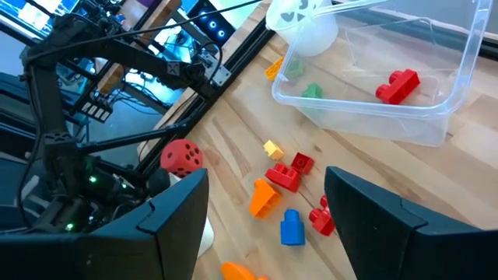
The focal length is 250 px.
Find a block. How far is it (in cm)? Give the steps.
Position in the image: (291, 225)
Edges: (292, 209), (292, 245)
Apparent size = 245 - 209 = 36 px
Actual size ≈ 5.9 cm
Distance = focal length × actual size / apparent size = 250 × 5.9 / 36 = 41.0 cm
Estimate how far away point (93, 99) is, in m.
1.642
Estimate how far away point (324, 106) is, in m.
0.369
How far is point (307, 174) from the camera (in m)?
0.488
